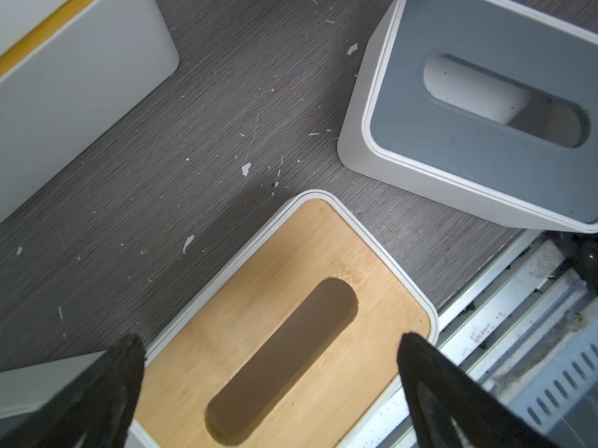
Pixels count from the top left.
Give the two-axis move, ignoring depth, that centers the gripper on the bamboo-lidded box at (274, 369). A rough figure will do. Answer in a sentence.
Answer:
The in-plane displacement between the gripper axis and the bamboo-lidded box at (274, 369) amounts to 0 cm right and 7 cm down.
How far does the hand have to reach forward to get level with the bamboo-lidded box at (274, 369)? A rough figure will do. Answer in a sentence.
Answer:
The approach-axis offset between the TCP and the bamboo-lidded box at (274, 369) is 4 cm.
